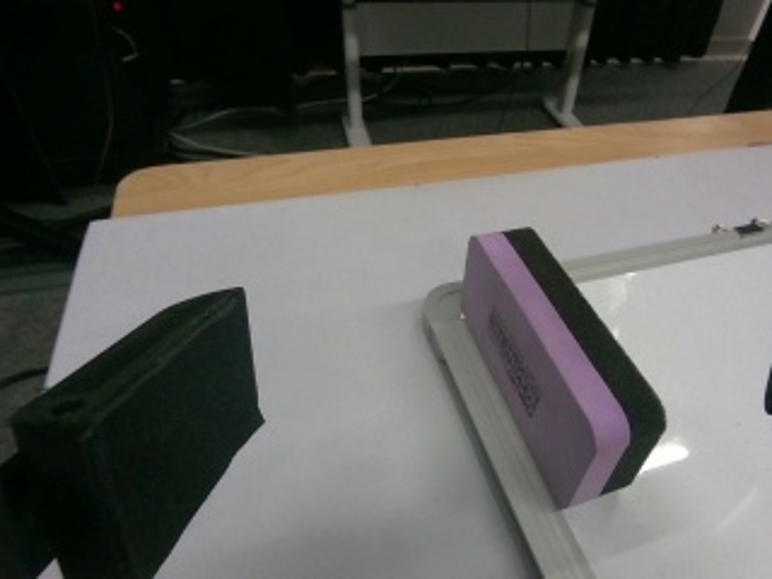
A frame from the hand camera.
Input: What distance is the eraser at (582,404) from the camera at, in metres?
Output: Around 0.163 meters.
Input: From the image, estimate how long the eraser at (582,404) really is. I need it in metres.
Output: Around 0.109 meters.
